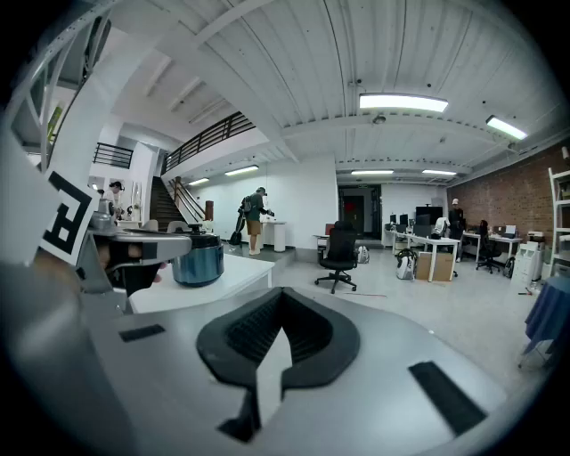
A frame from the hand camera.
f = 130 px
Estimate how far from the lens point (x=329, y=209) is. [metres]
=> 3.29 m
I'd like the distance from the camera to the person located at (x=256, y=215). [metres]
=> 2.87 m
